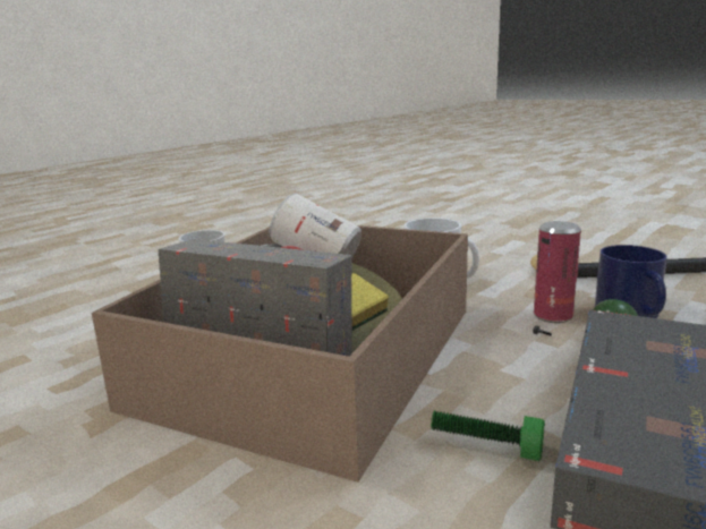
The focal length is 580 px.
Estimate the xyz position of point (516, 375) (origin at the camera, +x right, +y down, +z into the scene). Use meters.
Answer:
(0.189, 0.129, 0.689)

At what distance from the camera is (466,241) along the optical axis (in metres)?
0.82

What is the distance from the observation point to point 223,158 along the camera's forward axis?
2511mm

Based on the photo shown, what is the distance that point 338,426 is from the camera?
50.9 cm

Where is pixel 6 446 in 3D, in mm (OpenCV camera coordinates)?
(-354, 186, 580)

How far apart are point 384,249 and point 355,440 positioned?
413 mm

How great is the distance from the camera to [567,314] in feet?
2.67

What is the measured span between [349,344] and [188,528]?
9.08 inches

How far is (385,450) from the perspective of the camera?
56.2cm

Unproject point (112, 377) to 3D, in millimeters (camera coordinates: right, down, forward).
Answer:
(-259, 122, 616)

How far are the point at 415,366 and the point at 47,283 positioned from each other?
2.457 ft

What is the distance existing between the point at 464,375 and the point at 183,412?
1.055 ft

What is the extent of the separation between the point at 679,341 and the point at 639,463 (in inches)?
9.31

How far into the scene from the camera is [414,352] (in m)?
0.64

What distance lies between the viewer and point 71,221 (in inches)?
59.10

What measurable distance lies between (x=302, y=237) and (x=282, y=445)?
1.013 ft

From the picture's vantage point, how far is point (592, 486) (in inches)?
17.28

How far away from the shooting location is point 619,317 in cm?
69.4
